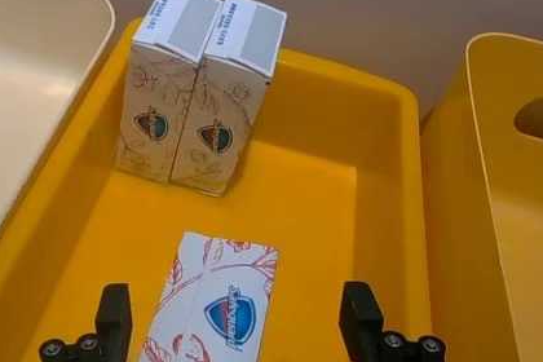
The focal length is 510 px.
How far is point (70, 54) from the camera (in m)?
0.349
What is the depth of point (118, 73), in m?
0.277
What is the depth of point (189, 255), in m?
0.175
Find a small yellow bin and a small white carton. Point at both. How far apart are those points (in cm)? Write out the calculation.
Small yellow bin: pixel (325, 190), depth: about 33.7 cm
Small white carton: pixel (170, 39), depth: about 24.6 cm
Difference across the image: about 12.1 cm
Depth difference = 33.7 - 24.6 = 9.1 cm
Distance = sqrt(difference across the image^2 + depth difference^2) = sqrt(12.1^2 + 9.1^2) = 15.1 cm
